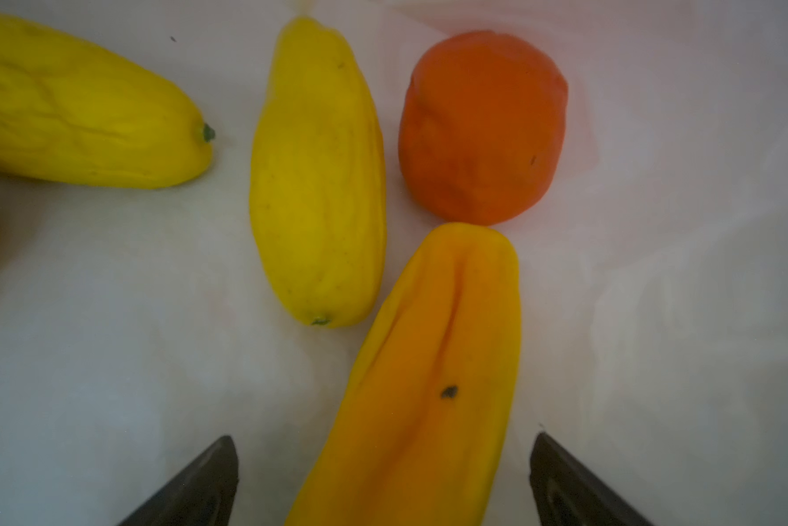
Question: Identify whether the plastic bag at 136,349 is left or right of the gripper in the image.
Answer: Left

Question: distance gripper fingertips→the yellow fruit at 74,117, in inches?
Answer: ~5.8in

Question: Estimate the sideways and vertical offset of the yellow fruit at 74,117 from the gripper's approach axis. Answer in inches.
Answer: Left by 4.1in and up by 3.5in

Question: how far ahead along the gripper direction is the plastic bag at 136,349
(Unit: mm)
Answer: ~28mm

